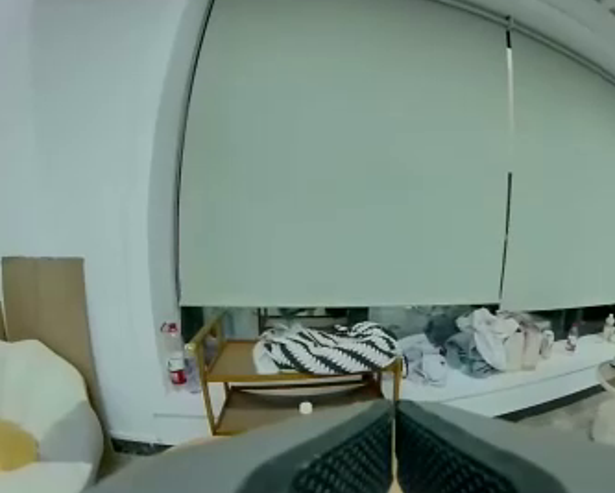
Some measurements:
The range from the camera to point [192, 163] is 1353 millimeters.
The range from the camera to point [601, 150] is 1274 millimeters.
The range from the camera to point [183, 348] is 1315 millimeters.
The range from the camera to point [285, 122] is 1327 millimeters.
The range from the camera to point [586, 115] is 1265 millimeters.
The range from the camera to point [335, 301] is 1360 millimeters.
